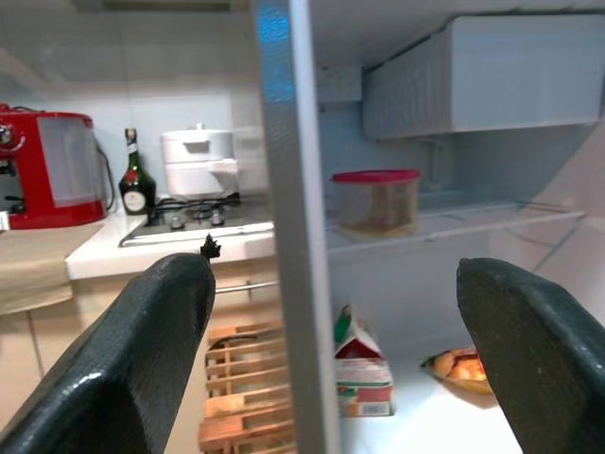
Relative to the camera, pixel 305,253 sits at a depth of 260 mm.
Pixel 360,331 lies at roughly 393 mm from the camera.
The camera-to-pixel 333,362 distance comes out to 295 mm.
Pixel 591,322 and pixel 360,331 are 341 mm apart.
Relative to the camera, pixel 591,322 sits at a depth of 65 mm.
